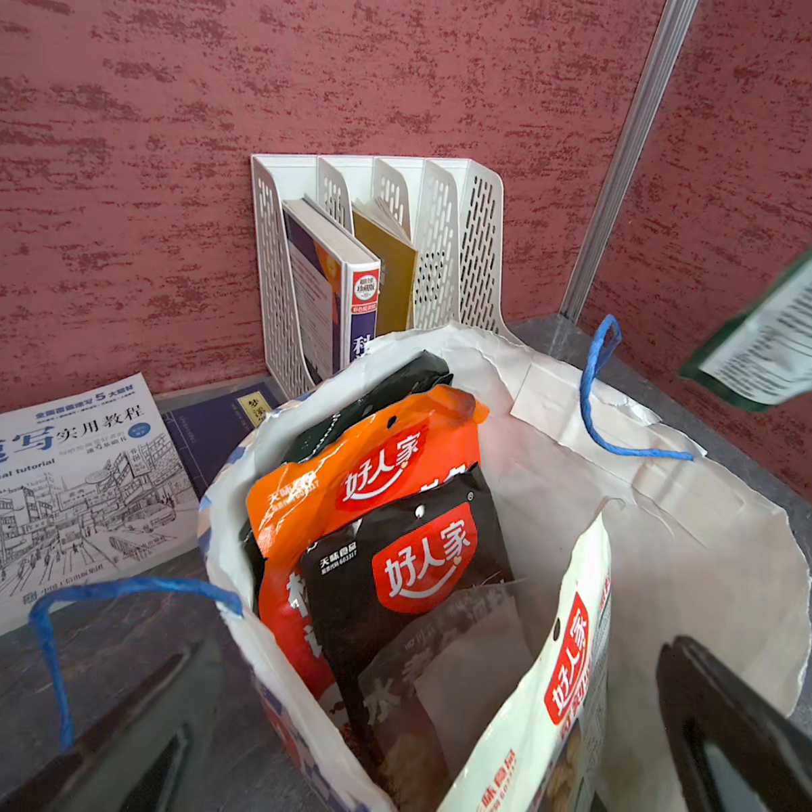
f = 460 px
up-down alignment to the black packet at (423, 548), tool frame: down 14.3 cm
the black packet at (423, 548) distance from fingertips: 23.1 cm
